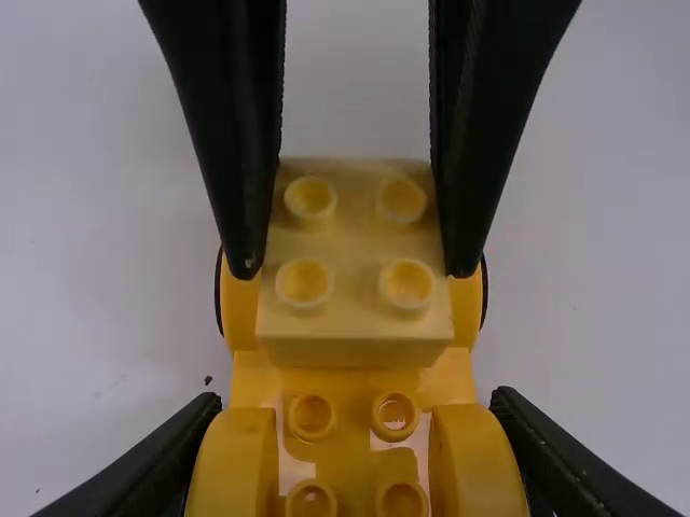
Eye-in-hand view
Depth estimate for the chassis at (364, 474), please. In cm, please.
7.9
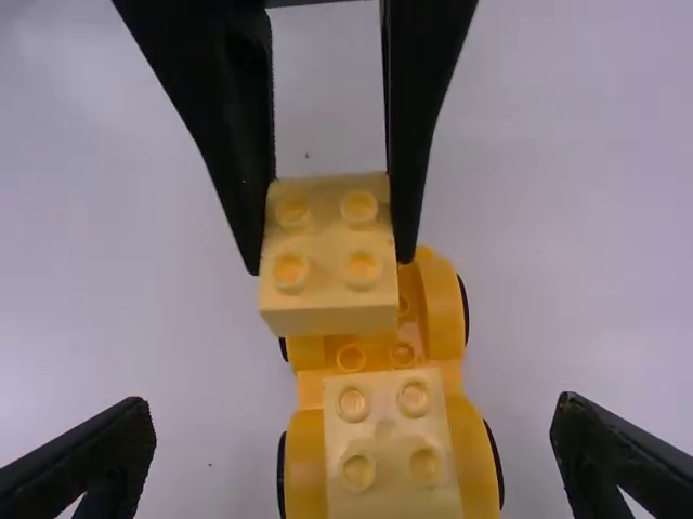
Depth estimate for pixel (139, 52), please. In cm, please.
24.2
